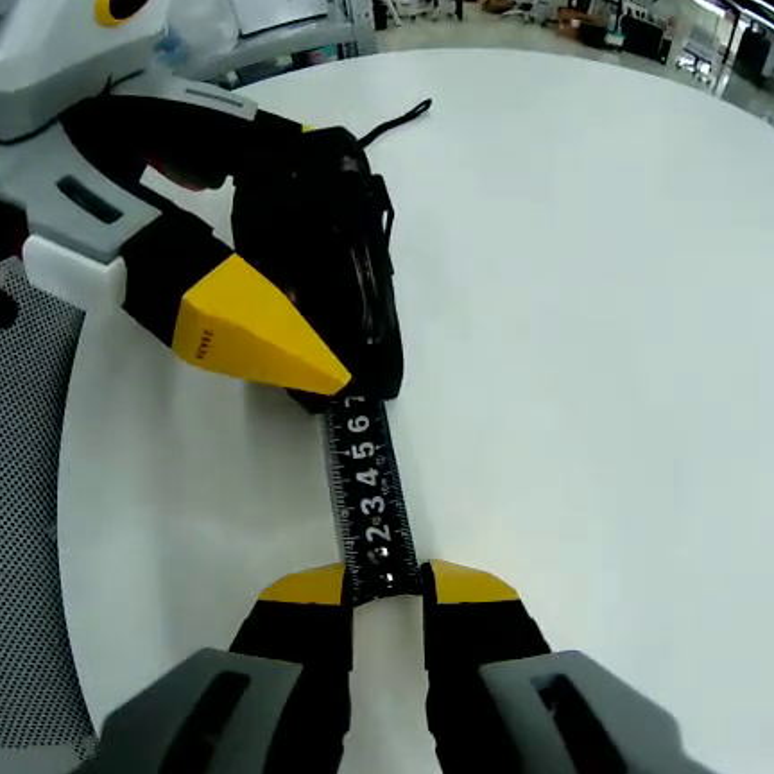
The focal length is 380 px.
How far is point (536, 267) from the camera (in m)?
0.173
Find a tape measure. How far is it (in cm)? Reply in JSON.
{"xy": [369, 506], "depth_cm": 11.9}
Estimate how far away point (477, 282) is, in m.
0.171
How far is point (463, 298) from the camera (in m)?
0.168
